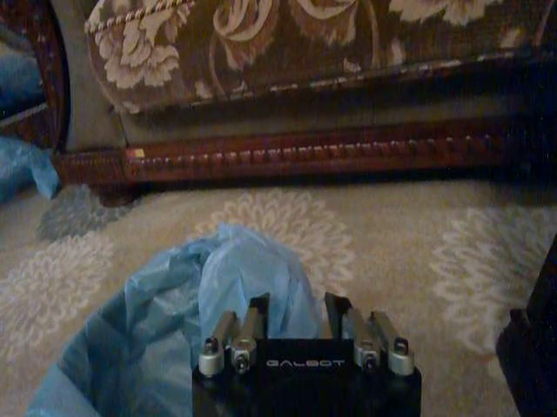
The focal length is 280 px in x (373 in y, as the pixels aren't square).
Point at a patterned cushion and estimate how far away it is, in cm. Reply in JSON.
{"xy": [167, 52], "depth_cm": 58.8}
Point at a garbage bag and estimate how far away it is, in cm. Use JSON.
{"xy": [23, 164], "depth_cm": 101.8}
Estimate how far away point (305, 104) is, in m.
0.675
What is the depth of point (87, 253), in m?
0.787
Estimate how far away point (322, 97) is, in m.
0.661
